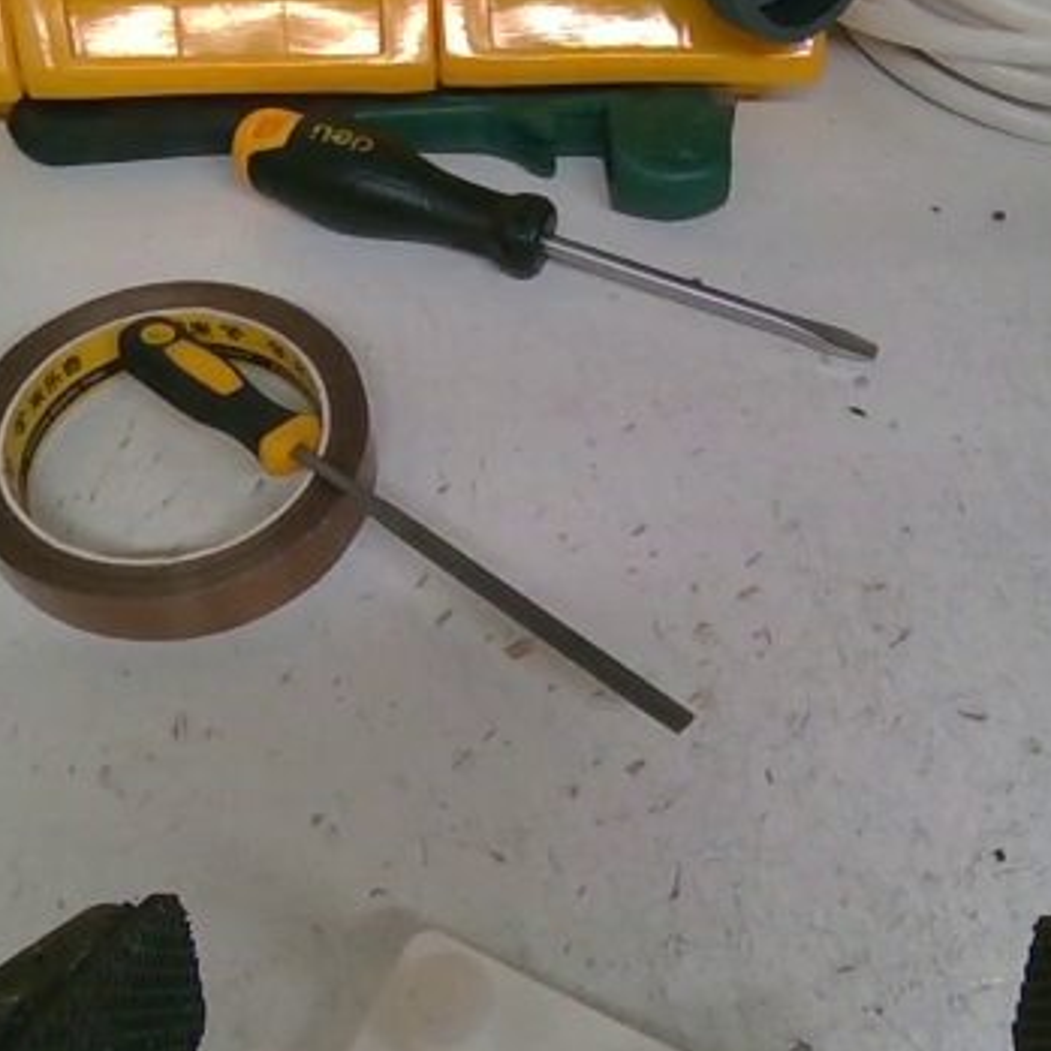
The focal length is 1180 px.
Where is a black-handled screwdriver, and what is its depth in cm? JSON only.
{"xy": [164, 359], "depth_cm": 30.1}
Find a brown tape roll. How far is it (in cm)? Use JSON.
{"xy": [191, 594], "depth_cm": 26.5}
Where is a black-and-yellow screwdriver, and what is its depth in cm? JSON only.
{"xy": [350, 179], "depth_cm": 33.2}
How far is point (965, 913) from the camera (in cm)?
25.5
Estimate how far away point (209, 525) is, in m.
0.296
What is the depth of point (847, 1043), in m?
0.239
